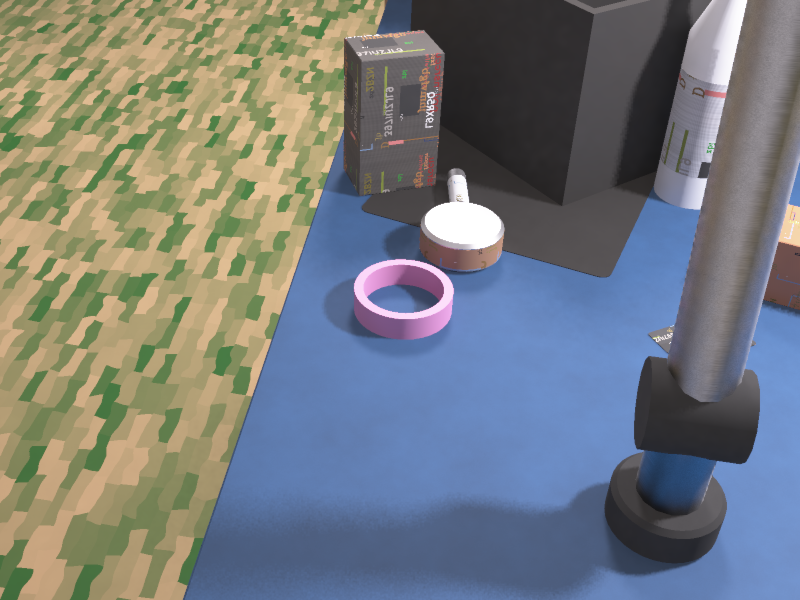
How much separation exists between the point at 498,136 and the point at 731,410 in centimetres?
57.9

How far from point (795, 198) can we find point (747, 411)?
0.574m

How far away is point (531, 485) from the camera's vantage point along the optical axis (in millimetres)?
747

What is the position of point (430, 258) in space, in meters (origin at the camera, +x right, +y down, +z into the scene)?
(0.031, -0.042, 0.968)

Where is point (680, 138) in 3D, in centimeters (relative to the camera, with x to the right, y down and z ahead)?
(30.4, -17.5, 104.5)

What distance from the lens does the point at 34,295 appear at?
6.388 feet

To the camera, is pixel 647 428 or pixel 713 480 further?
pixel 713 480

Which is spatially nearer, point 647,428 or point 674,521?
point 647,428

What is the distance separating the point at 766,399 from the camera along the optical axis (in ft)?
2.743

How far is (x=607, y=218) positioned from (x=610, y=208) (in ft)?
0.073

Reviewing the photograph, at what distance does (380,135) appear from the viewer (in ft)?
3.396

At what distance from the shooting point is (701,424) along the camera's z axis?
0.623 meters

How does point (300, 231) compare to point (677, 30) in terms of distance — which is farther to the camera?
point (300, 231)

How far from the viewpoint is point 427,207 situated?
1061 millimetres

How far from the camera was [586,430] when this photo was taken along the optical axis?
0.797 m

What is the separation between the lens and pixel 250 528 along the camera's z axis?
70.3 cm

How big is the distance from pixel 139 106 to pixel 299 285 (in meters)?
1.863
